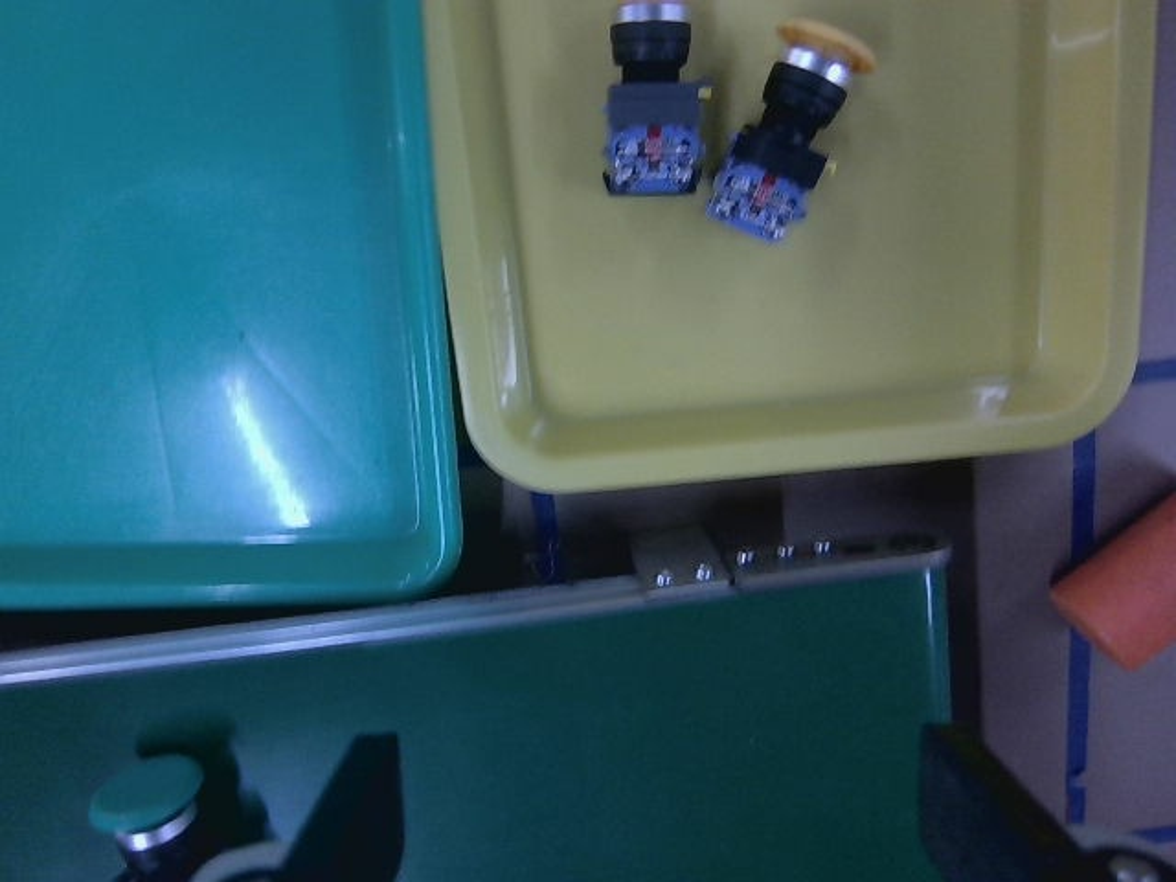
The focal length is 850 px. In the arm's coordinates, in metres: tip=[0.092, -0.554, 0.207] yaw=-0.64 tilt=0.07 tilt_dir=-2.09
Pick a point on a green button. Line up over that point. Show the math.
Green button: at (153, 789)
Going straight down, the gripper lands at: (616, 487)
Gap right in the picture ≈ -0.172 m
Gap up in the picture ≈ -0.089 m
Picture right, in the arm's axes = (cos(yaw), sin(yaw)) = (cos(-0.64), sin(-0.64)) = (0.802, -0.597)
Picture up, in the arm's axes = (-sin(yaw), cos(yaw)) = (0.597, 0.802)
Move = gap right * picture right + gap up * picture up = -0.172 * (0.802, -0.597) + (-0.089) * (0.597, 0.802) = (-0.191, 0.031) m
Target = tip + move = (0.092, -0.554) + (-0.191, 0.031) = (-0.099, -0.523) m
Distance to move = sqrt((-0.191)^2 + 0.031^2) = 0.193 m
Lined up already (within 0.02 m)? 0.193 >= 0.02, so no
